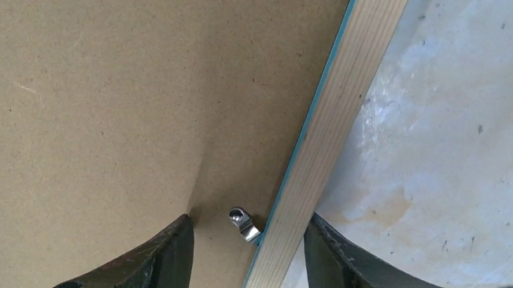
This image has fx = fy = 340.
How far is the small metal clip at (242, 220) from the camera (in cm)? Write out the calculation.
Physical size ≈ 1.7 cm
Edges: (233, 208), (255, 238)
Size in the image = sqrt((255 - 233)^2 + (238 - 208)^2) = 37 px
Depth = focal length * physical size / size in the image = 340 * 1.7 / 37 = 15.6 cm
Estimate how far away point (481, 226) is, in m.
0.147
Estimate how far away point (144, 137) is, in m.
0.142
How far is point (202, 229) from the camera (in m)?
0.160
